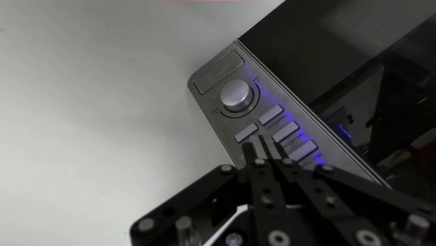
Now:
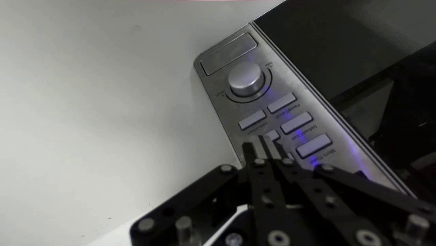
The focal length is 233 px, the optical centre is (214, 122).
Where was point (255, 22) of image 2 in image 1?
[239, 39]
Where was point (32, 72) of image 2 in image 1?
[41, 112]
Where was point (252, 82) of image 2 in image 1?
[243, 99]
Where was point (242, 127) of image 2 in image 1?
[237, 140]
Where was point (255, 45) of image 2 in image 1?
[242, 62]
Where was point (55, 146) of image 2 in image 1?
[67, 174]
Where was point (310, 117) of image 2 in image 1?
[297, 126]
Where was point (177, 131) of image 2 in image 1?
[179, 145]
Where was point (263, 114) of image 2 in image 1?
[256, 127]
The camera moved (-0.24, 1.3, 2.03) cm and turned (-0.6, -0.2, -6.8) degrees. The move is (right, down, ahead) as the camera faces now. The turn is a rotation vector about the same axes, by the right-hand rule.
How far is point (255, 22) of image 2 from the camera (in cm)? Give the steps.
Same point in image 1: (239, 39)
Lens distortion: small
Corrected for the turn = (239, 39) rotated by (0.6, 0.2, 6.8) degrees = (250, 40)
Shift in y = 40 − 22 = 18 px
Pixels from centre = 40 − 122 = -82 px
Depth = (focal length × move down − pixels from centre × move ahead) / shift = (233 × 1.3 − (-82) × 2.03) / 18 = (302.9 − (-166.46)) / 18 = 469.36 / 18 = 26.1 cm
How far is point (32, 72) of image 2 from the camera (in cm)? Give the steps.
Same point in image 1: (41, 112)
Lens distortion: small
Corrected for the turn = (41, 112) rotated by (0.6, 0.2, 6.8) degrees = (45, 89)
Shift in y = 89 − 72 = 17 px
Pixels from centre = 89 − 122 = -33 px
Depth = (focal length × move down − pixels from centre × move ahead) / shift = (233 × 1.3 − (-33) × 2.03) / 17 = (302.9 − (-66.99)) / 17 = 369.89 / 17 = 21.8 cm
